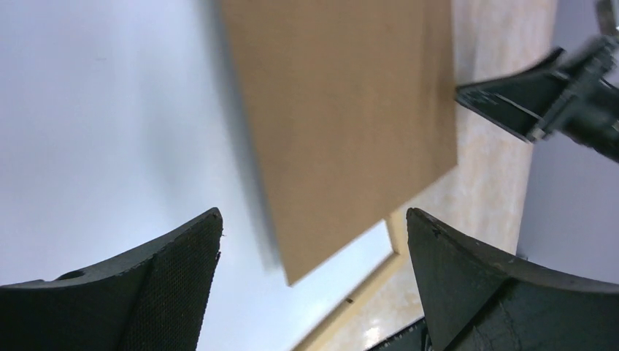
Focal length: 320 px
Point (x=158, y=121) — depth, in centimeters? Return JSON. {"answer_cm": 20}
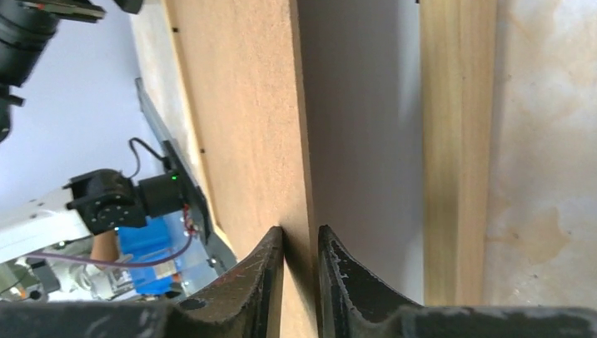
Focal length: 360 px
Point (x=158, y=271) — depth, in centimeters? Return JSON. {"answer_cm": 93}
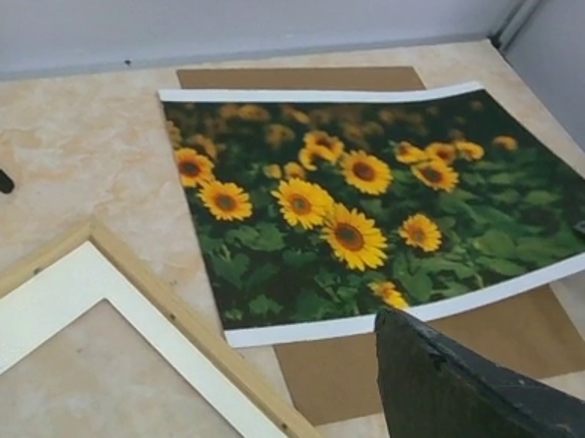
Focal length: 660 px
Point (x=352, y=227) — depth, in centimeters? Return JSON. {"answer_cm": 65}
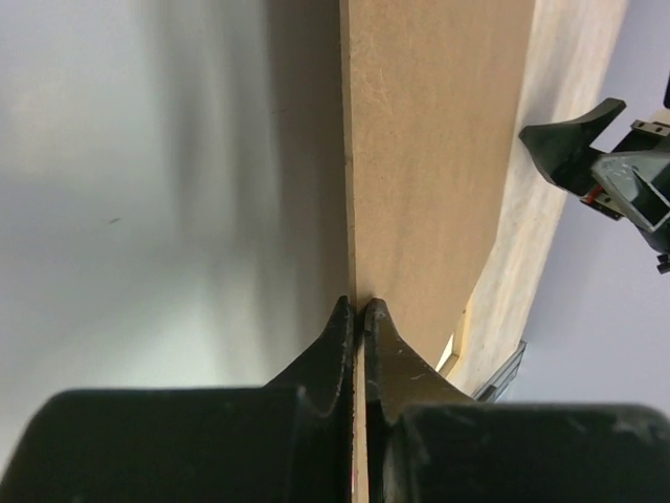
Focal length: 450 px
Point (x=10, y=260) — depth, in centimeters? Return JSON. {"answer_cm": 11}
